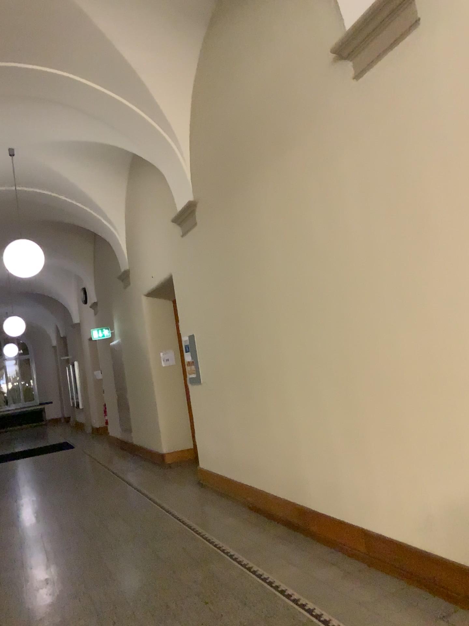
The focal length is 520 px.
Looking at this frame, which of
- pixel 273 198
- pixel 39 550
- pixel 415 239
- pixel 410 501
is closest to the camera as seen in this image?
pixel 415 239

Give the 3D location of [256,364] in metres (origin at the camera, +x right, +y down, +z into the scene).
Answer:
(0.21, 0.53, 4.71)

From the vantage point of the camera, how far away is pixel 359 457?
11.4 ft

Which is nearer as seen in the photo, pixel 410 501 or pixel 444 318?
pixel 444 318

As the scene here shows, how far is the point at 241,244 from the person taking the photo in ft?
15.5

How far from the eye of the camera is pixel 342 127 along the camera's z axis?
330 cm

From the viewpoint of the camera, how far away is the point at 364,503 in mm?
3467

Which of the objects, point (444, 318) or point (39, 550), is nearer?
point (444, 318)

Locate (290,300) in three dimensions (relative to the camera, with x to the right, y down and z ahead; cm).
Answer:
(45, -4, 407)

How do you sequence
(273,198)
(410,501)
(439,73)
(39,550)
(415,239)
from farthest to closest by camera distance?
(39,550), (273,198), (410,501), (415,239), (439,73)

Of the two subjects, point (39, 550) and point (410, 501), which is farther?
point (39, 550)

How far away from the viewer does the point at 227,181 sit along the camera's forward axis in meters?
4.90

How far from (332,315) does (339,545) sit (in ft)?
5.38

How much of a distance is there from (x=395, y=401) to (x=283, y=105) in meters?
2.30

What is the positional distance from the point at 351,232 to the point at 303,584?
224cm

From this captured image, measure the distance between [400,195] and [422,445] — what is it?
140 centimetres

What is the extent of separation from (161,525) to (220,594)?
1636mm

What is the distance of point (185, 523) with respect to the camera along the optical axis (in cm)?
479

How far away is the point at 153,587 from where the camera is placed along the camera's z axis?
3574mm

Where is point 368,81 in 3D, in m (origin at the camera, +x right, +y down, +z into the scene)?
(0.79, -1.32, 3.04)

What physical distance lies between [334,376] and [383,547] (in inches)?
44.0

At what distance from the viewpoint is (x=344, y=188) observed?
3.34m

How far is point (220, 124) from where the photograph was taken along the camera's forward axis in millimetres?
4949
